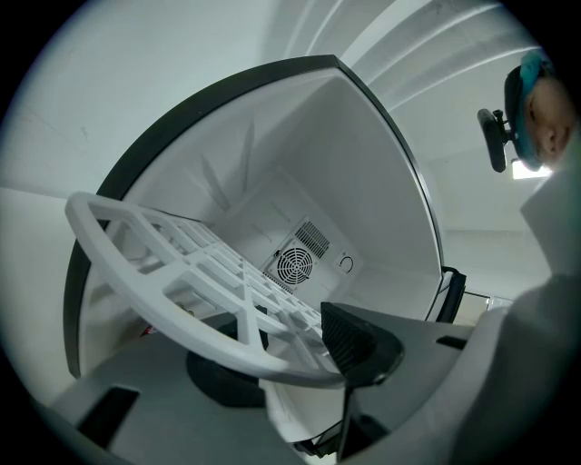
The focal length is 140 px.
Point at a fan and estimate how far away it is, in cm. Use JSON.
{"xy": [295, 266], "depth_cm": 28.4}
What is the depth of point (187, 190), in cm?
7.6
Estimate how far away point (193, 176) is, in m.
0.071
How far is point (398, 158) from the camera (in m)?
0.114
